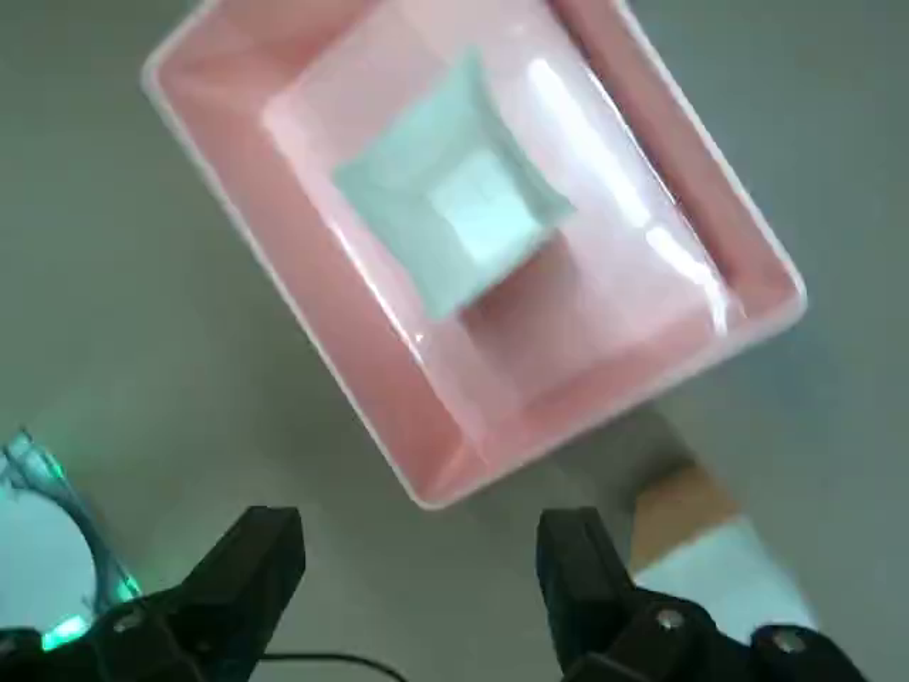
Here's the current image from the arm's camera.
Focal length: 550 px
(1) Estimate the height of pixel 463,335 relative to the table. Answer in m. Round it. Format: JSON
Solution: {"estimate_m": 0.00}
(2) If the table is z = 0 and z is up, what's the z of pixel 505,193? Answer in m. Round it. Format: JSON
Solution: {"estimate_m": 0.13}
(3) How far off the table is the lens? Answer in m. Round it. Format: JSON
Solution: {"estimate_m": 0.39}
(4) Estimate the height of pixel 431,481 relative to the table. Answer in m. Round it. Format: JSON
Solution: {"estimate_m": 0.08}
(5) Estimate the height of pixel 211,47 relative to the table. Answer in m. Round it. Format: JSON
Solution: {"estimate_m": 0.08}
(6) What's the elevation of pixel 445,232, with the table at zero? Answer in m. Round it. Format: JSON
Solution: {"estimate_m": 0.14}
